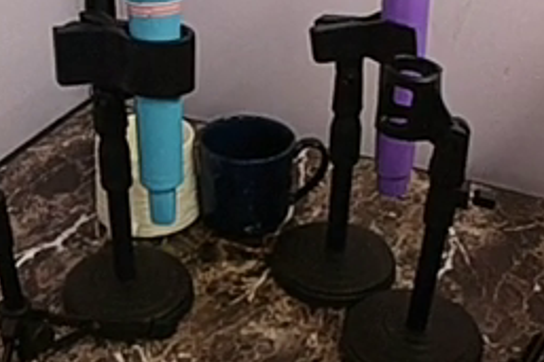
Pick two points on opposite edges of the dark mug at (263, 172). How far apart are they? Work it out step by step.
True size ≈ 11.2 cm
Opposite edges: (263, 117), (263, 233)
Apparent size = 233 - 117 = 116 px
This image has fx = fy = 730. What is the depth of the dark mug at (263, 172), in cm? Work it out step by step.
Distance from the camera = focal length × true size / apparent size = 730 × 11.2 / 116 = 70.5 cm
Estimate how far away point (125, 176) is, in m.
0.532
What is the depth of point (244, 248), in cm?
66.2
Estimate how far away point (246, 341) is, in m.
0.563
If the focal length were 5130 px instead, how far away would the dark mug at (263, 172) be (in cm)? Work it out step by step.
Distance from the camera = focal length × true size / apparent size = 5130 × 11.2 / 116 = 495.3 cm
